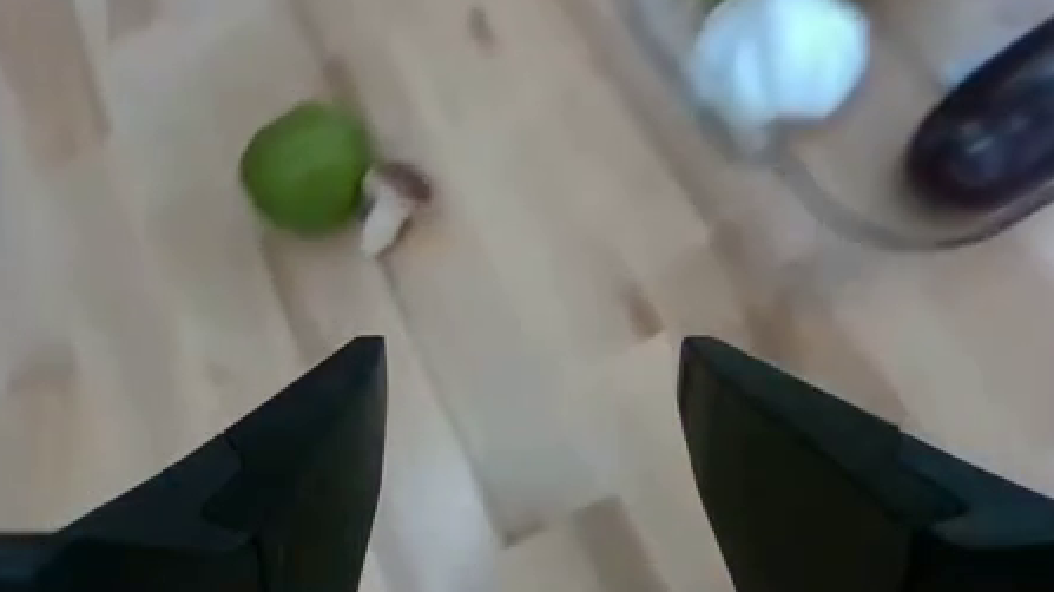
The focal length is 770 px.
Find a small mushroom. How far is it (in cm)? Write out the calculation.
Pixel: (397, 189)
Edge pixels: (363, 229), (414, 170)
Apparent span = √((414 − 363)² + (229 − 170)²) = 78 px
True span ≈ 3.1 cm
Distance = focal length × true span ÷ apparent span = 770 × 3.1 ÷ 78 = 30.6 cm
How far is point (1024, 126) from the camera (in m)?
0.25
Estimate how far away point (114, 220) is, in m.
0.34
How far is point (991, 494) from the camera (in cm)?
6.5
